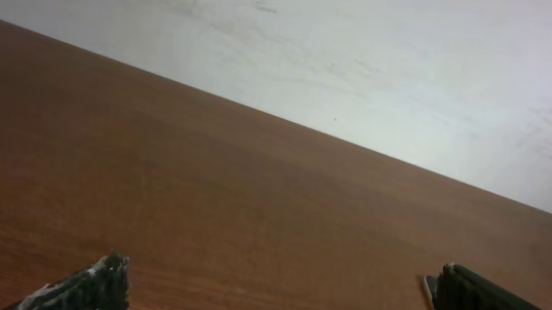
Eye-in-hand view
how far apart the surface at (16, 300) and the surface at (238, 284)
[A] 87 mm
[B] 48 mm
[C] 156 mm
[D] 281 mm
C
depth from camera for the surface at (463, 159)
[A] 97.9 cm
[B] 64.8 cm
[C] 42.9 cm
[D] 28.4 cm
B
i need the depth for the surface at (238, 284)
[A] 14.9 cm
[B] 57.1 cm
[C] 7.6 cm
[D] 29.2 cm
D
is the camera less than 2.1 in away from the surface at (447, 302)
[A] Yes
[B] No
B
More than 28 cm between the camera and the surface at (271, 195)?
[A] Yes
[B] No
A
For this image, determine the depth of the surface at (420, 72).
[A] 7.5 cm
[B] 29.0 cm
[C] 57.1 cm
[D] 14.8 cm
C
